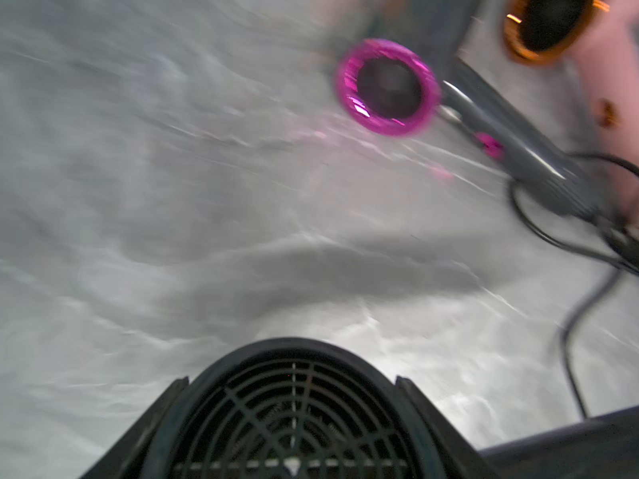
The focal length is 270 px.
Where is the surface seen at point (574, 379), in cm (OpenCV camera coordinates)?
(22.0, 11.4, 25.3)

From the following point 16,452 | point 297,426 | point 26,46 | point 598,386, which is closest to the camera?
point 297,426

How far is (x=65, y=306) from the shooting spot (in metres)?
0.18

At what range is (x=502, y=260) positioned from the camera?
9.95 inches

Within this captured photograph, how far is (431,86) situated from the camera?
18.4 centimetres

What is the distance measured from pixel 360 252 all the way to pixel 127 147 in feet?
0.66

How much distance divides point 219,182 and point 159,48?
116 mm

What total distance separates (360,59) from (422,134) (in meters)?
0.09

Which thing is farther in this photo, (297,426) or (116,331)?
(116,331)

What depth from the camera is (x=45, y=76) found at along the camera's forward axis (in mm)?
190

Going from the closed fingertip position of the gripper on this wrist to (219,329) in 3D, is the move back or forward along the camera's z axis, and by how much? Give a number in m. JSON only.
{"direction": "forward", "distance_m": 0.102}

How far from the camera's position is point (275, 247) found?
21.2cm

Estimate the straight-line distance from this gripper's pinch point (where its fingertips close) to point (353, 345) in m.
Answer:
0.13

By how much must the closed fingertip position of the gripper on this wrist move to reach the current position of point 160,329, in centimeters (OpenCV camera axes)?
(-10.9, 1.1, 9.3)

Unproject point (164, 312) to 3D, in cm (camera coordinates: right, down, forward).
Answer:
(-11.5, 5.0, 18.9)

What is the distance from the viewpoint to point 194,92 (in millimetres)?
212

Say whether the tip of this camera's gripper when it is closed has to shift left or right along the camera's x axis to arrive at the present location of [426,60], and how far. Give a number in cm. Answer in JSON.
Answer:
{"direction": "right", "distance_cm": 7.4}

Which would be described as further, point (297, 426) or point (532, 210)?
point (532, 210)

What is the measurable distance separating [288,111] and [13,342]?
0.26 m

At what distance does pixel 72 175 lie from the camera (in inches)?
7.32

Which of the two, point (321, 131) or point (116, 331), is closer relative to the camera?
point (116, 331)

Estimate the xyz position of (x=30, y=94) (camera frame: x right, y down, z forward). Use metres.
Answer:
(-0.221, -0.104, 0.186)

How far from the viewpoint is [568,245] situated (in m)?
0.27

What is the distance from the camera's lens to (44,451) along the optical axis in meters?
0.16

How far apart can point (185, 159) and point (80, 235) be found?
0.09 m

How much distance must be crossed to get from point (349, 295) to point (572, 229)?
8.79 inches

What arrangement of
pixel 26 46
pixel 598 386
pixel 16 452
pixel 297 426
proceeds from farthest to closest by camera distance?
pixel 598 386 → pixel 26 46 → pixel 16 452 → pixel 297 426
